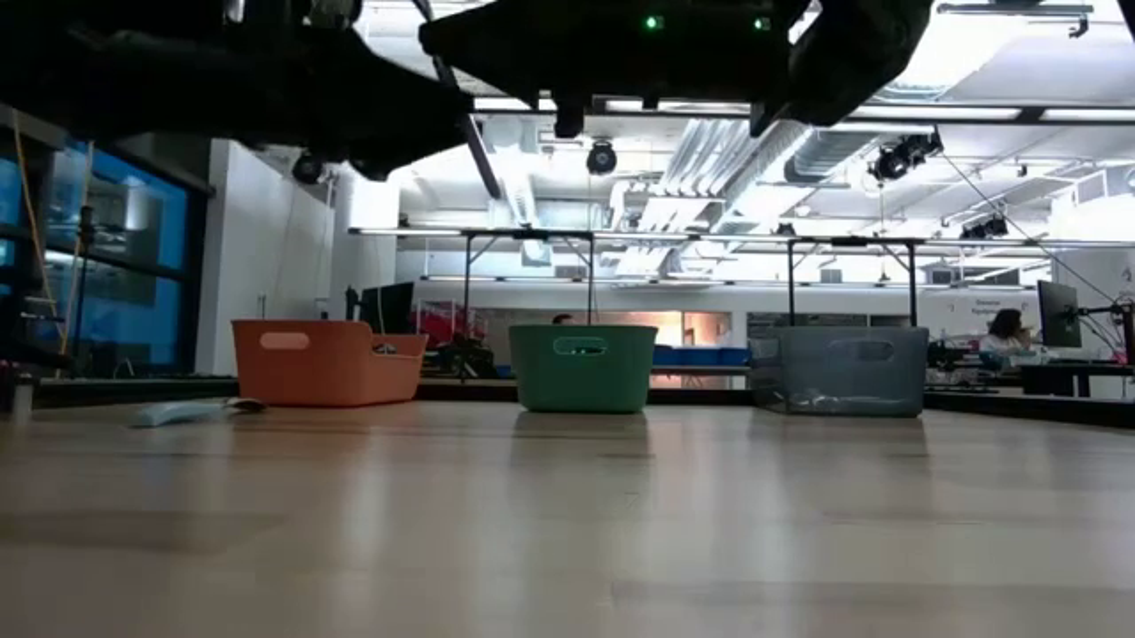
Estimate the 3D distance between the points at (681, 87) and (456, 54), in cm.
13.4
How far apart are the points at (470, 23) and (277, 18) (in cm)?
11.6
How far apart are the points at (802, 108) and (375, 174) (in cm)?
28.7
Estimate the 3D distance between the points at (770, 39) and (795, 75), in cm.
4.1
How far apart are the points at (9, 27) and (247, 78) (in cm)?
19.3
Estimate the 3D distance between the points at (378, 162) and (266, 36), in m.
0.124
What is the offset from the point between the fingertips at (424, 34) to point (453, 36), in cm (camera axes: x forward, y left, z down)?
-1.1, -1.9, 0.6
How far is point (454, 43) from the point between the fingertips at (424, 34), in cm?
2.6
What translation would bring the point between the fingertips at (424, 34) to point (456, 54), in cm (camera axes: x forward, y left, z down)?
-0.8, -2.1, 1.5
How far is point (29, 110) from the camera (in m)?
0.333
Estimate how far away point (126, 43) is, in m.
0.321
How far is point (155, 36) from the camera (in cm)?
32.5
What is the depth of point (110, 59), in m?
0.318
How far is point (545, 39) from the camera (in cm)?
28.5
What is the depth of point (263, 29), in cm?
25.5
